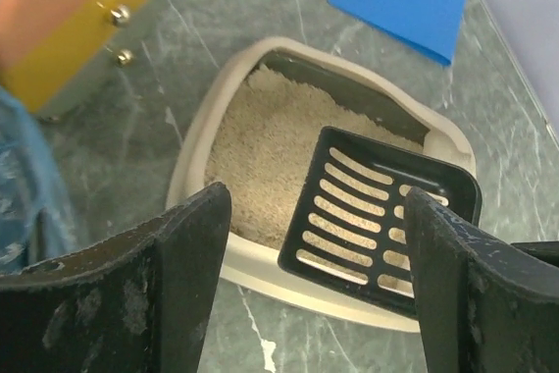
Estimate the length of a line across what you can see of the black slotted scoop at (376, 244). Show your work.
True size ≈ 9.8 cm
Edge pixels: (358, 298), (408, 151)
Size in the image = √((408 - 358)² + (298 - 151)²) = 155 px
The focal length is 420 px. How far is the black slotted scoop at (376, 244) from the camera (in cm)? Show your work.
Depth = focal length · true size / size in the image = 420 · 9.8 / 155 = 26.6 cm
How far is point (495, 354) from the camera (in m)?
0.07
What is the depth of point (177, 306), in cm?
9.9
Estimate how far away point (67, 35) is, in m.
0.34
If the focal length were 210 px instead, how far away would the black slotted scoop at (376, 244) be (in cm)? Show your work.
Depth = focal length · true size / size in the image = 210 · 9.8 / 155 = 13.3 cm
